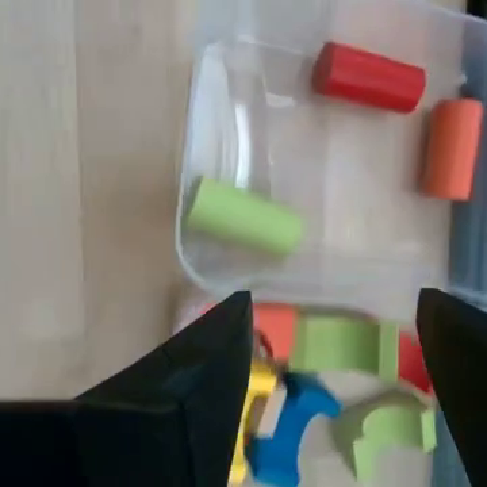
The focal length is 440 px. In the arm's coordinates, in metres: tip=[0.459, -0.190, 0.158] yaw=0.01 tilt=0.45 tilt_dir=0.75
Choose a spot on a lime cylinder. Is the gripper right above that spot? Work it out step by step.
Lime cylinder: pixel (233, 215)
Going straight down, the gripper lands at: (218, 259)
Offset right in the image ≈ 0.002 m
Offset up in the image ≈ 0.025 m
Image right, in the arm's axes = (cos(yaw), sin(yaw)) = (cos(0.01), sin(0.01)) = (1.000, 0.010)
Image up, in the arm's axes = (-sin(yaw), cos(yaw)) = (-0.010, 1.000)
Move = offset right × image right + offset up × image up = 0.002 × (1.000, 0.010) + 0.025 × (-0.010, 1.000) = (0.002, 0.025) m
Goal = tip + move = (0.459, -0.190) + (0.002, 0.025) = (0.461, -0.165) m
Length of the move = √(0.002² + 0.025²) = 0.025 m
Lined up (within 0.02 m)? 0.025 ≥ 0.02, so no
